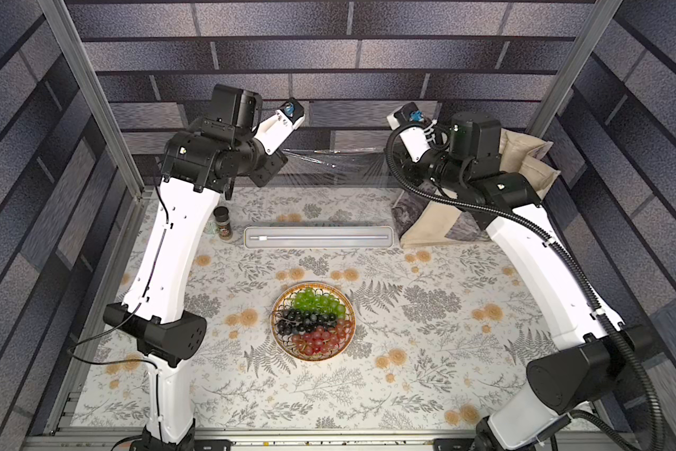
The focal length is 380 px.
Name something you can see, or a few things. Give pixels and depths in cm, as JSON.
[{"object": "woven plate of grapes", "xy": [313, 322], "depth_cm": 89.9}, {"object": "beige canvas tote bag", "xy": [520, 153], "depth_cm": 96.4}]
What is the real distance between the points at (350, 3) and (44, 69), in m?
0.687
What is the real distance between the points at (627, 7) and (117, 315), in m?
1.120
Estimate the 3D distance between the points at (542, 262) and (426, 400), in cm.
48.5
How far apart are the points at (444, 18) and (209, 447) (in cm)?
106.1
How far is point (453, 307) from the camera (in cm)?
97.5
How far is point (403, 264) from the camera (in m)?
1.054
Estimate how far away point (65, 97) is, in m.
0.911
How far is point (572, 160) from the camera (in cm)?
95.9
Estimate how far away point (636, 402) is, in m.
0.777
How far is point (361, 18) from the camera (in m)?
0.885
